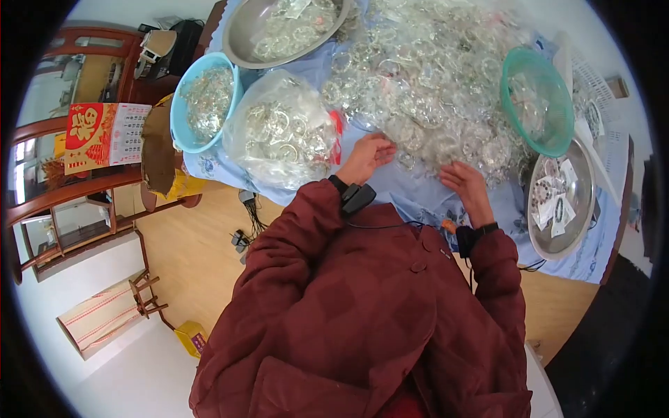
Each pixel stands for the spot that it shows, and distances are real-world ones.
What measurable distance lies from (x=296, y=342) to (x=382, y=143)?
0.396 m

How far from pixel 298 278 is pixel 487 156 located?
482 mm

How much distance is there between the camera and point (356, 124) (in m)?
0.496

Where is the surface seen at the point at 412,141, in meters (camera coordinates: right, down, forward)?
(0.181, -0.151, 0.447)

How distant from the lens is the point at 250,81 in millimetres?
430

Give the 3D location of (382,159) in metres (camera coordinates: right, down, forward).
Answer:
(0.111, -0.109, 0.467)

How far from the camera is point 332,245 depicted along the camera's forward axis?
0.384 metres

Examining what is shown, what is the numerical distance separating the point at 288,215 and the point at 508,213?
566 mm

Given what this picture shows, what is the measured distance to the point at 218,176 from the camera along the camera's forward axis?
2.096ft

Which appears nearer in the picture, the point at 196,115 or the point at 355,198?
the point at 355,198

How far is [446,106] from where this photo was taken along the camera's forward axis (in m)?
0.386

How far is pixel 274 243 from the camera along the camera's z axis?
33.0 centimetres

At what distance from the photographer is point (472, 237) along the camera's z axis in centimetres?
36.1

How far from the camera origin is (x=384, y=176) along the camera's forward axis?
515 millimetres

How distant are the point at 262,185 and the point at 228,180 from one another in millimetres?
131

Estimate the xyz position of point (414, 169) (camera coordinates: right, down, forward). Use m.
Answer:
(0.199, -0.093, 0.493)

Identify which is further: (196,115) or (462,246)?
(196,115)

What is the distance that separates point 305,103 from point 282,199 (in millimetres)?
266

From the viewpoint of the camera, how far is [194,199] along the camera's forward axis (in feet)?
5.092

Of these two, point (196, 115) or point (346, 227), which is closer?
point (346, 227)

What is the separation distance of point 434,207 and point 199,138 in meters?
0.711
